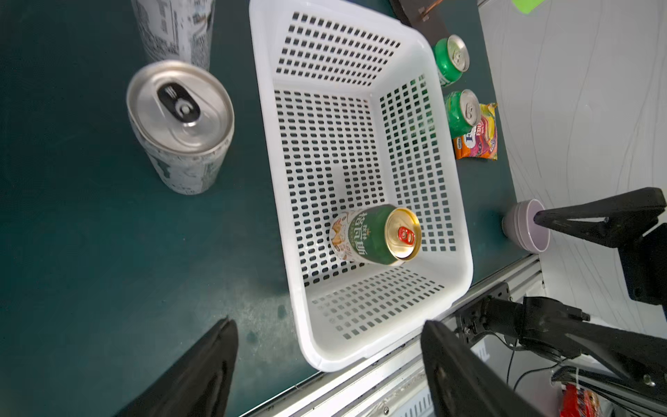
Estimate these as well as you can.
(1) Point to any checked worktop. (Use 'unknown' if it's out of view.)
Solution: unknown
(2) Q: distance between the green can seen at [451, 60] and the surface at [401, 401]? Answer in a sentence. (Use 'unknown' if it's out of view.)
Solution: The direct distance between the green can seen at [451, 60] and the surface at [401, 401] works out to 0.486 metres.
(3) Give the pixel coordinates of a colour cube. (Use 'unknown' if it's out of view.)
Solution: unknown
